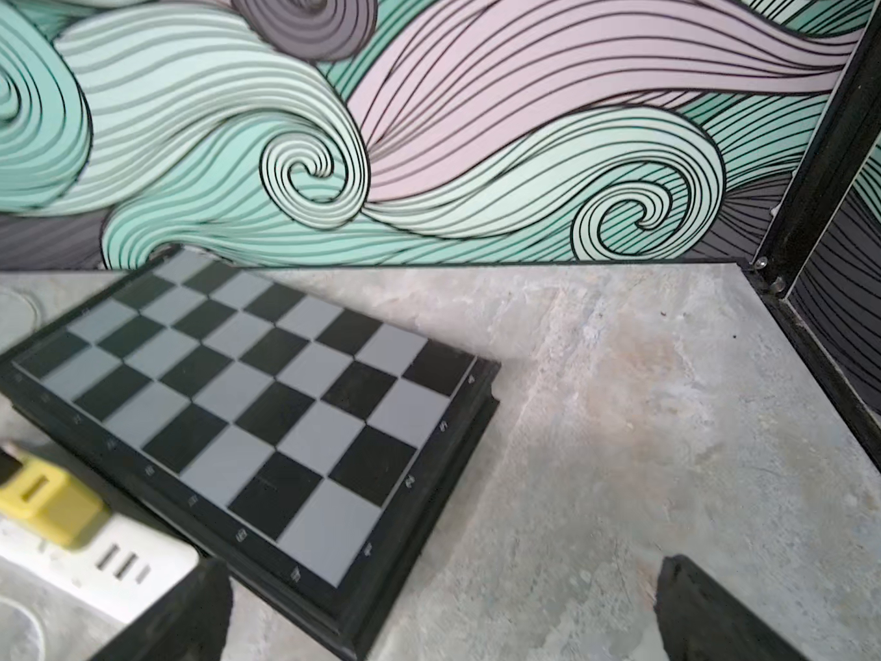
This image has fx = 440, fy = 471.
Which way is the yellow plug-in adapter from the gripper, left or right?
Left

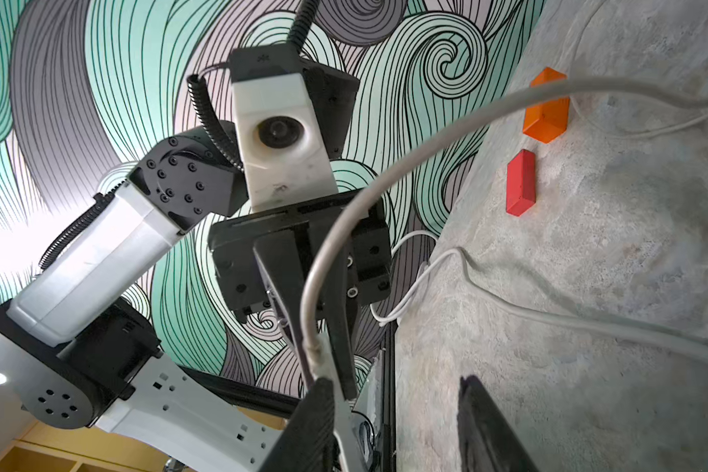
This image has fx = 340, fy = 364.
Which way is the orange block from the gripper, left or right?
Right

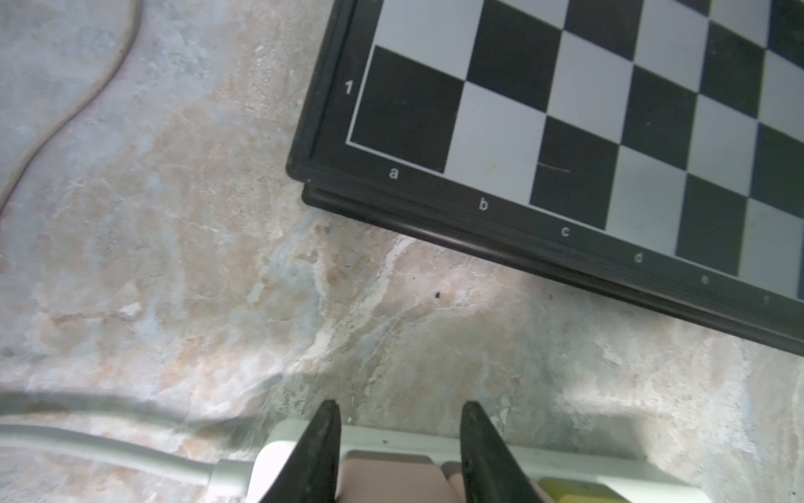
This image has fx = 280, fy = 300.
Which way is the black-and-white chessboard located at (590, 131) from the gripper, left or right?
Right

